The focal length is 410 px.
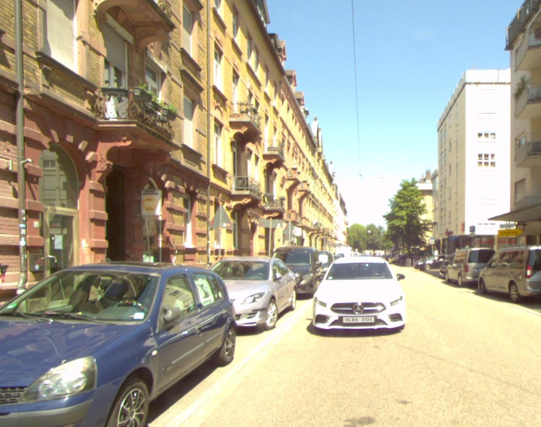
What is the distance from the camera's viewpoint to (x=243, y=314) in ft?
24.3

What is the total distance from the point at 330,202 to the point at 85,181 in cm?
6524

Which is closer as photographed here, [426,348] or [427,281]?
[426,348]

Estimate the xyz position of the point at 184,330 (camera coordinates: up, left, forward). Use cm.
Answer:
(-126, 87, 458)

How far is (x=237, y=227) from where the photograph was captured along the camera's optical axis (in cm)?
2256

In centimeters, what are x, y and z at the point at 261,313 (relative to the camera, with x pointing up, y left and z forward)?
(-187, 11, 768)

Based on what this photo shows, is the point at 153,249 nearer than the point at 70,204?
No

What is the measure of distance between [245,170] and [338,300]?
1701 centimetres

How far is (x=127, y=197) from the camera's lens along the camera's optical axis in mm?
12592

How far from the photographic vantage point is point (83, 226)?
10.8 meters

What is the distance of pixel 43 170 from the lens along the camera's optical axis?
37.2 ft

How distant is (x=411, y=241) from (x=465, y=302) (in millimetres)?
46277

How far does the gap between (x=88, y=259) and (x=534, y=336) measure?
10222mm

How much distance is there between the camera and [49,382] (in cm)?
305

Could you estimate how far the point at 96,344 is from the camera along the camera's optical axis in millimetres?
3653

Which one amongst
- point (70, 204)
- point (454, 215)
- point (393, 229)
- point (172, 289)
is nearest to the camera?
point (172, 289)

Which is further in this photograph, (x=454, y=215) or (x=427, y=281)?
(x=454, y=215)

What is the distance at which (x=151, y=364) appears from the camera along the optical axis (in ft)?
12.5

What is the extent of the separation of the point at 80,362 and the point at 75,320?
1860mm

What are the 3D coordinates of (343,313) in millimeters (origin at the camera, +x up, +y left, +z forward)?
(-1831, -1363, 7228)

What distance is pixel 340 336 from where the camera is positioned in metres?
7.76

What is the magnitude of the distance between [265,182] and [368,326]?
21.9 meters

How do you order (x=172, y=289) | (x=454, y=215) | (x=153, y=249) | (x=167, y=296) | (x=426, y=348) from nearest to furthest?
(x=167, y=296), (x=172, y=289), (x=426, y=348), (x=153, y=249), (x=454, y=215)
